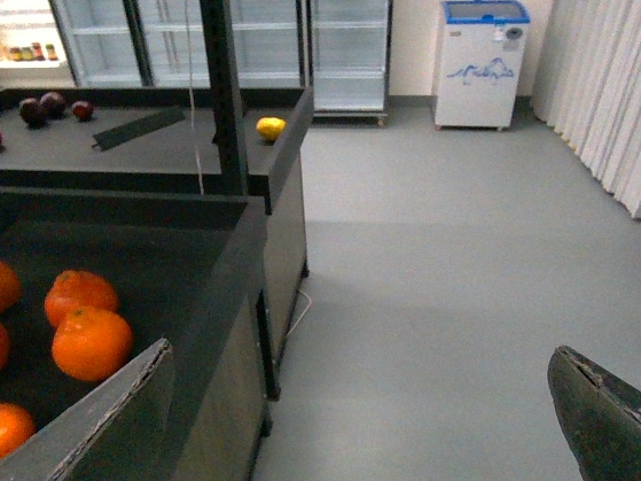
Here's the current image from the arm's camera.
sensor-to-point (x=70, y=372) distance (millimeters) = 593
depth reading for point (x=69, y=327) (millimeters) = 608
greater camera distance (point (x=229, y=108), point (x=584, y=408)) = point (x=229, y=108)
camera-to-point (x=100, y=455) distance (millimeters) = 71
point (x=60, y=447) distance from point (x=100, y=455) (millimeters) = 7
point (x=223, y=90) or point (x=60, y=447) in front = point (x=60, y=447)
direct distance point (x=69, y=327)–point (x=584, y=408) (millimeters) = 656
